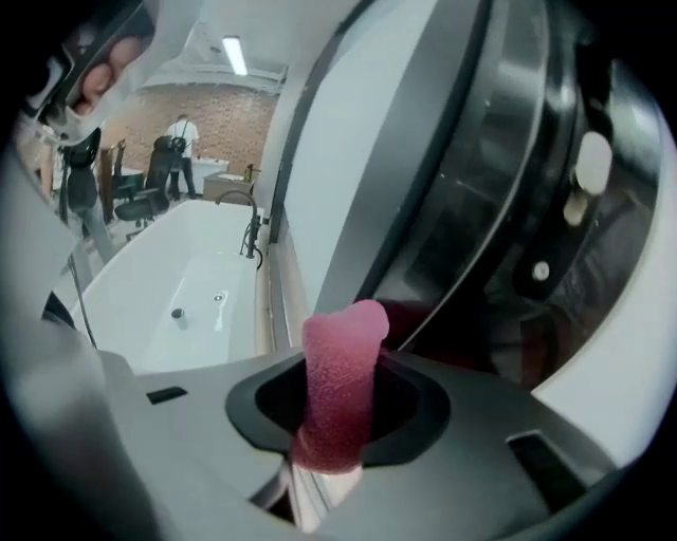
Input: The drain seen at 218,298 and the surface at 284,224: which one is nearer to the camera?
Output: Of the drain seen at 218,298 and the surface at 284,224, nearest the camera position is the drain seen at 218,298.
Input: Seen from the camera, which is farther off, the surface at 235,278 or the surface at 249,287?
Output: As for the surface at 235,278 and the surface at 249,287, the farther away is the surface at 235,278.
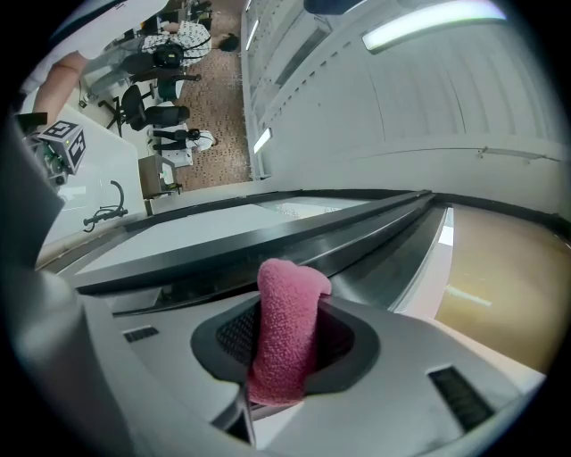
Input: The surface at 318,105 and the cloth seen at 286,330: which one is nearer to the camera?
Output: Of the surface at 318,105 and the cloth seen at 286,330, nearest the camera position is the cloth seen at 286,330.
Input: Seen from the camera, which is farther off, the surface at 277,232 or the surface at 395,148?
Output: As for the surface at 277,232 and the surface at 395,148, the farther away is the surface at 395,148.
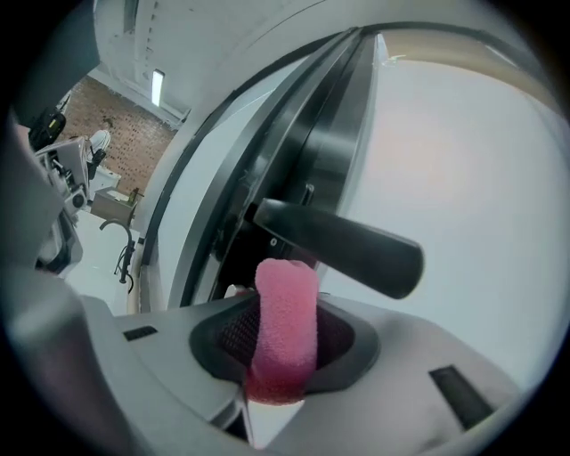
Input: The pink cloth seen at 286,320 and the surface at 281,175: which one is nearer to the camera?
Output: Of the pink cloth seen at 286,320 and the surface at 281,175, nearest the camera position is the pink cloth seen at 286,320.
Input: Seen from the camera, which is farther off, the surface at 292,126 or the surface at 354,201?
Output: As for the surface at 292,126 and the surface at 354,201, the farther away is the surface at 292,126.
